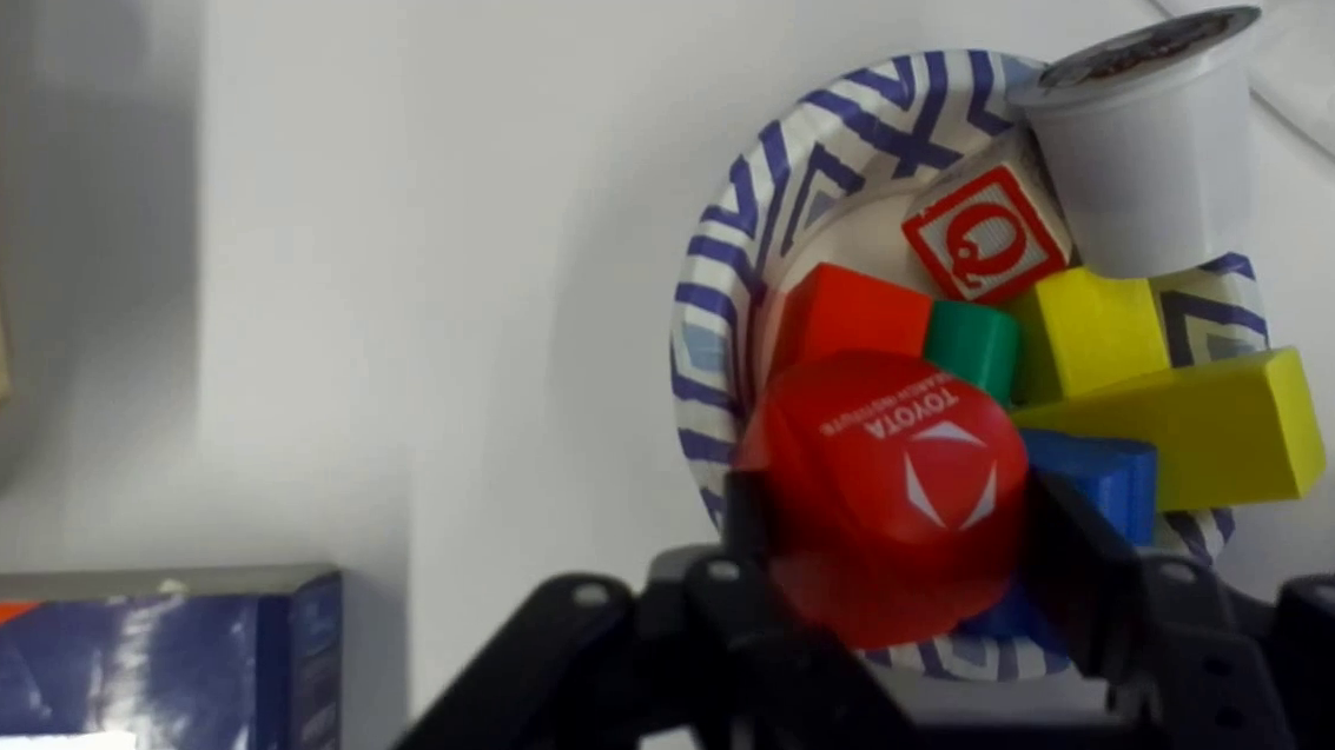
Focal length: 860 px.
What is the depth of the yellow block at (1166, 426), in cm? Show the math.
Real size ≈ 3.2 cm
Edge pixels: (1156, 372), (1182, 509)
Size in the image = √((1182 - 1156)² + (509 - 372)²) = 139 px
Depth = focal length × real size / size in the image = 860 × 3.2 / 139 = 19.8 cm
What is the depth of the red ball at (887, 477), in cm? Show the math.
Real size ≈ 5.7 cm
Edge pixels: (847, 351), (937, 633)
Size in the image = √((937 - 847)² + (633 - 351)²) = 296 px
Depth = focal length × real size / size in the image = 860 × 5.7 / 296 = 16.6 cm
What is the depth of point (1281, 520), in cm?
25.9
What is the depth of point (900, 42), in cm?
23.4
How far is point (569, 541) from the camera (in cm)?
21.0
